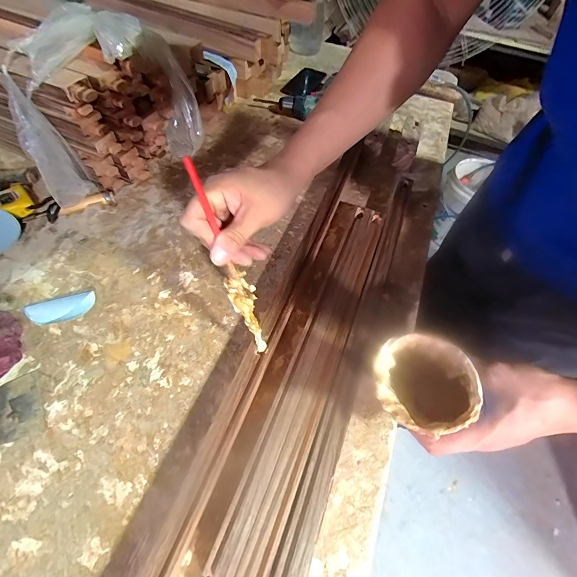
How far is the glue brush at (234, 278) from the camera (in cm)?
34.7
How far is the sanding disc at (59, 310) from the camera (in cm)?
47.0
